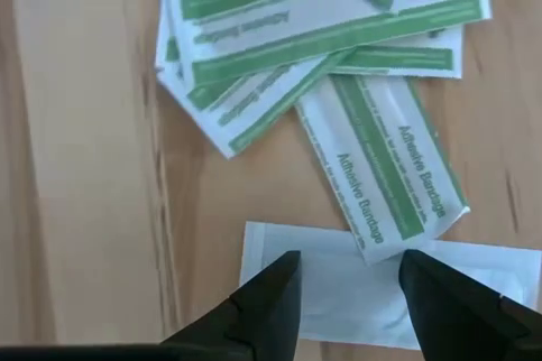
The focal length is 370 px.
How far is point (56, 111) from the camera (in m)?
0.105
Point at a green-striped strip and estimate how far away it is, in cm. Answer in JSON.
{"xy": [348, 84], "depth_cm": 10.3}
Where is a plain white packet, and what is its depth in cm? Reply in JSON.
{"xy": [356, 313], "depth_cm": 11.1}
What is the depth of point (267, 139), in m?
0.105
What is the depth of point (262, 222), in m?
0.108
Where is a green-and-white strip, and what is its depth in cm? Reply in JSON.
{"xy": [396, 186], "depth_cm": 10.6}
